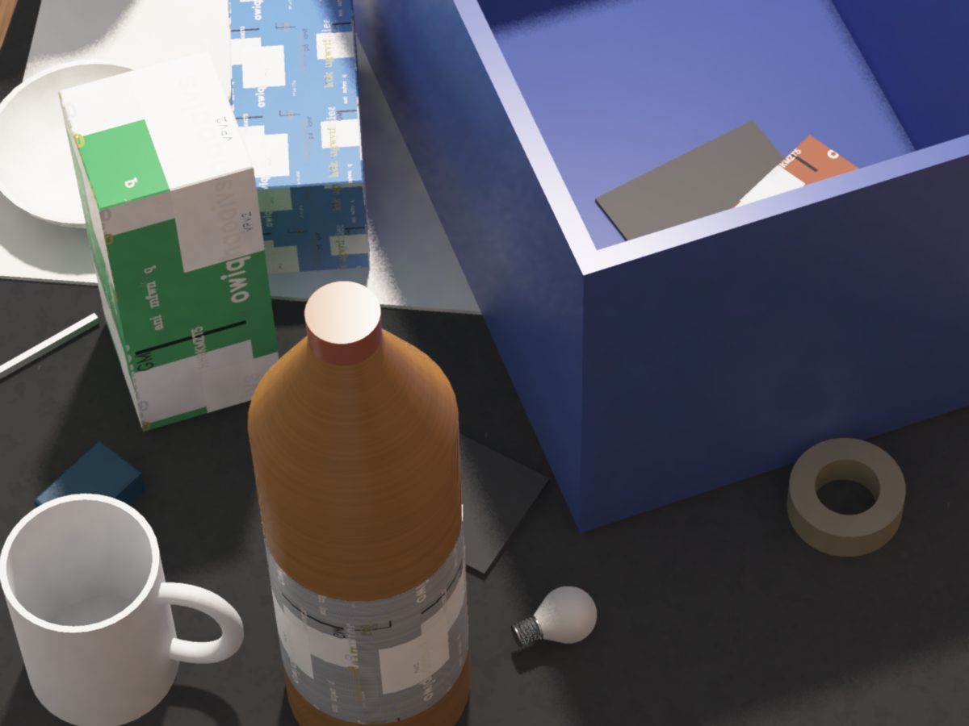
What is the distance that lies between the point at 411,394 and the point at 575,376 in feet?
0.584

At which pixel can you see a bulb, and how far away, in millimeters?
[559,618], 1514 millimeters

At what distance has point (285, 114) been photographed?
63.66 inches

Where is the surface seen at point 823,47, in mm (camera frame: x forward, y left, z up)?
(1727, -183, 171)

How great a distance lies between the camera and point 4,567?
145.4cm

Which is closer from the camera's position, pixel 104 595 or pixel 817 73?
pixel 104 595

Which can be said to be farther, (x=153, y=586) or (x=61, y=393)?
(x=61, y=393)

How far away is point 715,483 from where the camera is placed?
157.3cm

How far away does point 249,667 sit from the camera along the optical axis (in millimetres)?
1530

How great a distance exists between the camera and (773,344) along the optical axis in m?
1.485

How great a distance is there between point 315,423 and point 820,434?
365mm

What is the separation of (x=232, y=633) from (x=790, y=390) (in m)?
0.291

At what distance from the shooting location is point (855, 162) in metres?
1.683

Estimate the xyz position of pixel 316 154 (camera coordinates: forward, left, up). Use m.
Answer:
(1.602, 0.084, 0.105)

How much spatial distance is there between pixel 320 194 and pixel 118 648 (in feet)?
0.892

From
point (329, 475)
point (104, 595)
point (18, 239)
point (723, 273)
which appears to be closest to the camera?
point (329, 475)

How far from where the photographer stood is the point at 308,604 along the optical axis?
1387 millimetres

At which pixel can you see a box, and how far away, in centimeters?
[174,236], 147.9 centimeters

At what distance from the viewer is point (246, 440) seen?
1.601 meters
